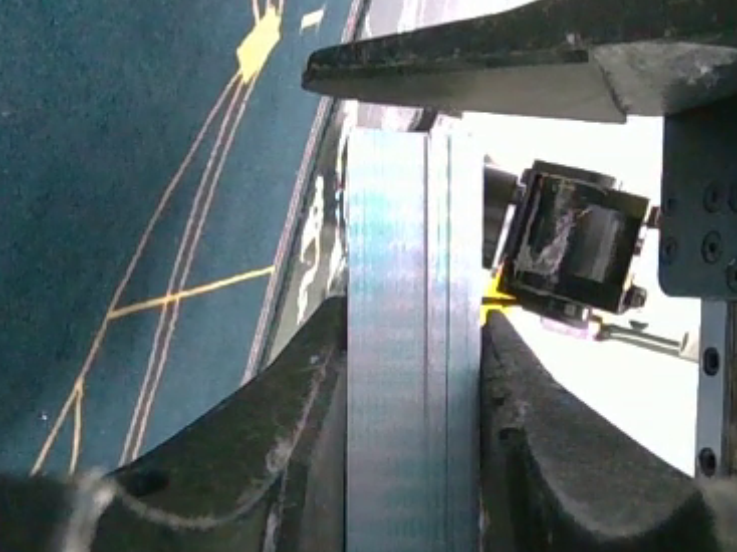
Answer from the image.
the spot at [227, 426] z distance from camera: 9 centimetres.
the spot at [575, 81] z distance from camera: 15 centimetres.
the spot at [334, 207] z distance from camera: 37 centimetres.
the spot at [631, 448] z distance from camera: 9 centimetres.
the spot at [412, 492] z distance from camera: 12 centimetres.
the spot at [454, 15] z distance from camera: 52 centimetres.
